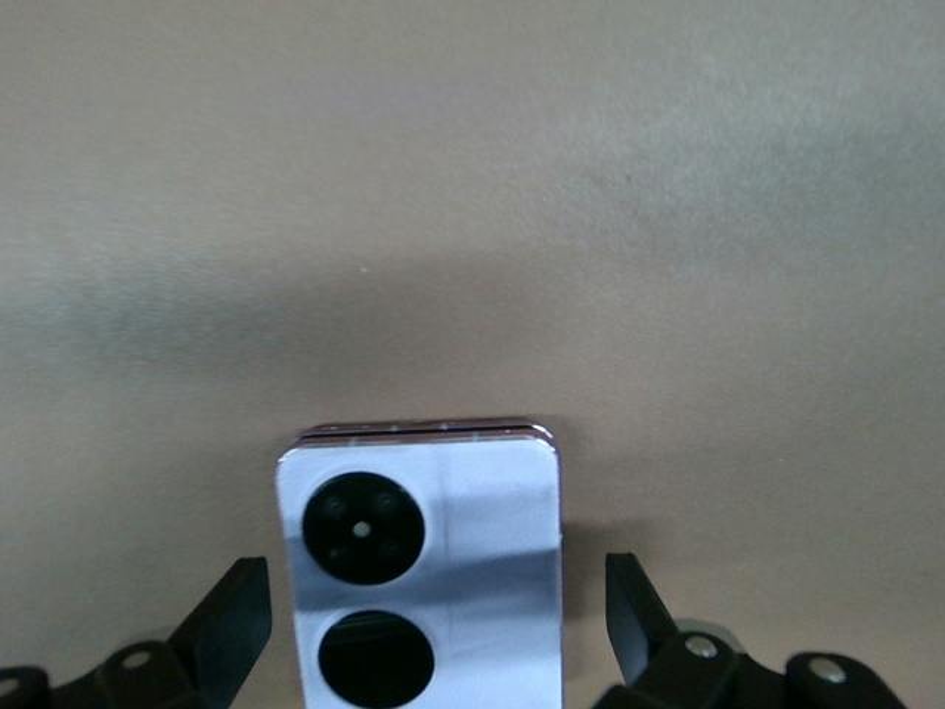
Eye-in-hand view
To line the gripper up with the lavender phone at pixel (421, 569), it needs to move 3 millimetres left.
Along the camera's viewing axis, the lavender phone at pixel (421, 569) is 147 millimetres out.
